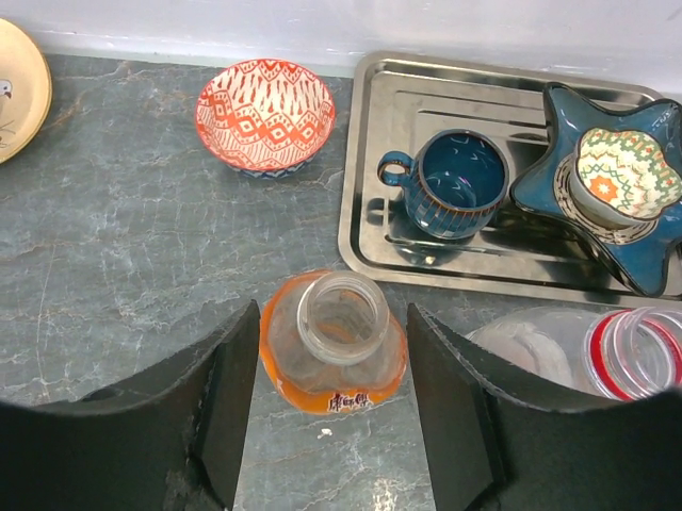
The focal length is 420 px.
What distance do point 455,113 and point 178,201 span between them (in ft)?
0.959

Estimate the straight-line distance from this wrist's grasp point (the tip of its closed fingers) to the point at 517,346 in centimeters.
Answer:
8.6

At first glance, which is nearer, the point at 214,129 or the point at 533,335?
the point at 533,335

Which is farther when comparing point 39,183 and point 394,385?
point 39,183

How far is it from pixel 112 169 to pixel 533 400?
1.349ft

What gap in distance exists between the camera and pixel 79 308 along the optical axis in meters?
0.337

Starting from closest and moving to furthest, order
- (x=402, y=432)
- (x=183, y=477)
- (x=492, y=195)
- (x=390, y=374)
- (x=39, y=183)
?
1. (x=183, y=477)
2. (x=390, y=374)
3. (x=402, y=432)
4. (x=492, y=195)
5. (x=39, y=183)

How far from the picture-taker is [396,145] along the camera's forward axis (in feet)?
1.361

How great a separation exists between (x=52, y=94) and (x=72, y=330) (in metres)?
0.245

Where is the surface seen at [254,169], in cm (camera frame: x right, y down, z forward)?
(-6.7, -6.8, 32.9)

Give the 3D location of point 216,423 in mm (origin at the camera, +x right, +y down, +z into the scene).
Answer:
(-28, 39, 96)

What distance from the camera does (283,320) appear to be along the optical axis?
16.0 cm

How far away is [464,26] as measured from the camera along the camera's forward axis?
420mm

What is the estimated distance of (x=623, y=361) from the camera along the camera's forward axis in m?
0.128

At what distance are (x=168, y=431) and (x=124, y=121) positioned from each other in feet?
1.353

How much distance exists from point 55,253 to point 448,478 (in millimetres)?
372

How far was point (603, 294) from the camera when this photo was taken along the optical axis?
0.372 m

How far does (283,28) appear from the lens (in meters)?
0.426

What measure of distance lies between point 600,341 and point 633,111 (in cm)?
37.7

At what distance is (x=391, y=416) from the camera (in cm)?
32.4

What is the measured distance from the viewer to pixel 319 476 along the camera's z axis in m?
0.306

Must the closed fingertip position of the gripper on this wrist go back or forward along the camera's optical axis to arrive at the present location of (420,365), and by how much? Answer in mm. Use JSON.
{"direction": "back", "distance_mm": 22}

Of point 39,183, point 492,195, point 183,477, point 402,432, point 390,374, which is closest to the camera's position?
point 183,477

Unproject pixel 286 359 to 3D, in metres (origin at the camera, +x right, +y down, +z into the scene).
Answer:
(-0.020, 0.039, 0.157)

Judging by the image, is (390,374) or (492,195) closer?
(390,374)

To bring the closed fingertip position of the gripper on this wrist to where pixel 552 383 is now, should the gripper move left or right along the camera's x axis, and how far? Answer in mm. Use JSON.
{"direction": "right", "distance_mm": 44}

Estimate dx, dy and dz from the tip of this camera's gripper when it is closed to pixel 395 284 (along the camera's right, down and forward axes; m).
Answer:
(0.051, 0.004, 0.215)
